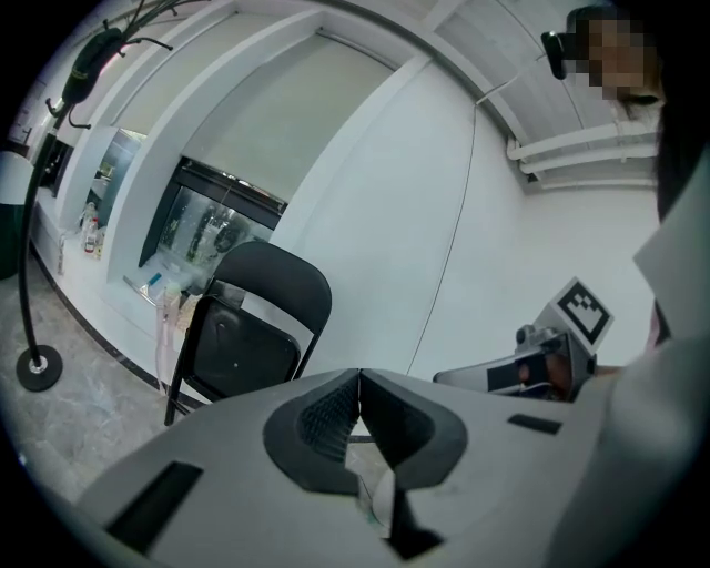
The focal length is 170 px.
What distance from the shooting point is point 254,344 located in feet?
1.640

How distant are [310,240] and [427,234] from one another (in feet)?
1.877

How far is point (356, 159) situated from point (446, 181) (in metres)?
0.521

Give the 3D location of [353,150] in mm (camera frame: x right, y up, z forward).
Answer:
(-15, 590, 614)

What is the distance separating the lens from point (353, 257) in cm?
70.9

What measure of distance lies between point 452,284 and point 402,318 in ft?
1.190

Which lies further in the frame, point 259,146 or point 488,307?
point 488,307

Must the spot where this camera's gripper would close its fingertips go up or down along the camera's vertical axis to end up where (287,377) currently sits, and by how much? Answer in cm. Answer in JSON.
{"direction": "down", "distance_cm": 26.4}

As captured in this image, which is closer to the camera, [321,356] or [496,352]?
[321,356]

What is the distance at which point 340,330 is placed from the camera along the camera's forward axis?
75.2 centimetres

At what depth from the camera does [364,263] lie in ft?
2.389

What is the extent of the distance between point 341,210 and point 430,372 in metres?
1.067

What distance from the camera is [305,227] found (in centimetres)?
62.2

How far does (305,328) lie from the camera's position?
27.65 inches

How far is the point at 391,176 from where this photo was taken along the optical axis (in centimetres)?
68.9

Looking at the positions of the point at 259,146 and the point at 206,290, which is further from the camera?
the point at 259,146

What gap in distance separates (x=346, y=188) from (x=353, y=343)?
69.9 centimetres

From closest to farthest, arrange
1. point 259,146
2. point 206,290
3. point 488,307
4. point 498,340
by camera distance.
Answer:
point 206,290 < point 259,146 < point 488,307 < point 498,340

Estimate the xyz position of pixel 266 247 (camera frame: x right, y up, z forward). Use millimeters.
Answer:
(-320, 136, 550)

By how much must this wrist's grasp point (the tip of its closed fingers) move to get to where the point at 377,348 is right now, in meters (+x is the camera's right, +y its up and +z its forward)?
(0.099, -0.268, 0.715)

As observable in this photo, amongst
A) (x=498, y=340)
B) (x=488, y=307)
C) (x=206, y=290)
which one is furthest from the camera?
(x=498, y=340)

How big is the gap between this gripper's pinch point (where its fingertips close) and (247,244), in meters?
0.619

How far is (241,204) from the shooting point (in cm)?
74.9

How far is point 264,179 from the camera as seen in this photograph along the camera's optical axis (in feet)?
2.276

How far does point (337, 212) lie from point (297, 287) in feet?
1.129

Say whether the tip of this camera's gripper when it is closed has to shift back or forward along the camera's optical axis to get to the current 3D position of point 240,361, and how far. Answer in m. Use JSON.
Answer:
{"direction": "forward", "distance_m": 0.389}

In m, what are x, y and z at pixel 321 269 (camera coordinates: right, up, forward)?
(-0.146, 0.070, 0.676)
